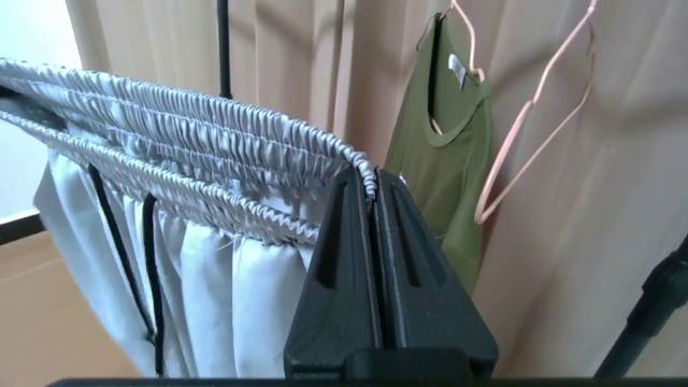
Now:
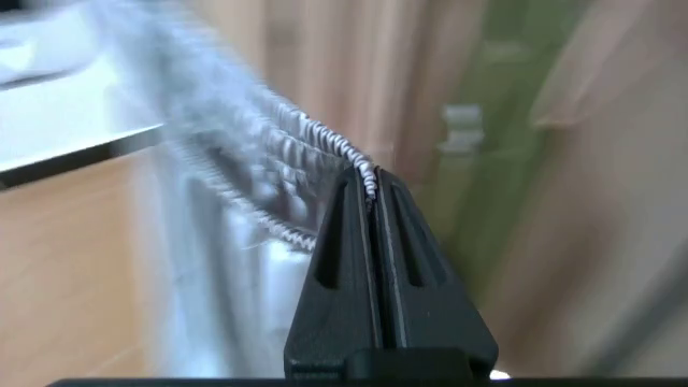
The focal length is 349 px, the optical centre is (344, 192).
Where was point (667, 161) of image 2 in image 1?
[585, 219]
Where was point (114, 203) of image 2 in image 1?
[34, 288]
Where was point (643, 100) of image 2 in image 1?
[557, 165]
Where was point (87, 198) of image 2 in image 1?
[0, 284]
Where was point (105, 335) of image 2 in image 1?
out of view
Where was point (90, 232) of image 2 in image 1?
[0, 326]
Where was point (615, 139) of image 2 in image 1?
[539, 200]
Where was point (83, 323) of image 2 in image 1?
out of view
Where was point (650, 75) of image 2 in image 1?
[559, 144]
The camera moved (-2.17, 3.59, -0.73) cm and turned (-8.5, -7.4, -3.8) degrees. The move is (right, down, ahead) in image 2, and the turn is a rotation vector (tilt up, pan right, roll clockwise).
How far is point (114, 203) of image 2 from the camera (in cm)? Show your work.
Match in image 1: (34, 288)
Lens distortion: too large to triangulate
Depth ≈ 138.2 cm
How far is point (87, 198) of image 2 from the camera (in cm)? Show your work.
Match in image 1: (0, 284)
Lens distortion: too large to triangulate
Depth ≈ 139.8 cm
